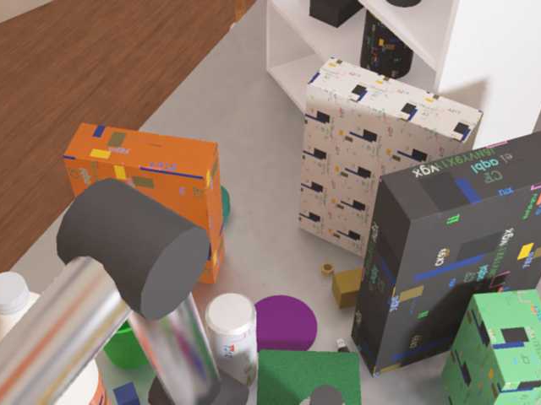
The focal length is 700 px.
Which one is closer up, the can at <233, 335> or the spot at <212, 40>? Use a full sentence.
Between the can at <233, 335> and the spot at <212, 40>, the one closer to the camera is the can at <233, 335>.
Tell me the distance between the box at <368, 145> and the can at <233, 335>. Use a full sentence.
The straight-line distance between the box at <368, 145> and the can at <233, 335> is 26.4 centimetres.
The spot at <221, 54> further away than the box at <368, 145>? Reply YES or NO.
YES
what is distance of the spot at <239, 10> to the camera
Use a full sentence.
The range from the camera to the spot at <239, 10> is 208.9 centimetres.
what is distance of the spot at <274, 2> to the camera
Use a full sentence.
The image puts the spot at <274, 2> at a depth of 109.2 centimetres.
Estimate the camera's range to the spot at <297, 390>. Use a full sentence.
From where the picture was taken, the spot at <297, 390> is about 78.3 centimetres away.
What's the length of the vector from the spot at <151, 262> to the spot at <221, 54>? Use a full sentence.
The 3D distance between the spot at <151, 262> and the spot at <221, 54> comes to 86.4 centimetres.
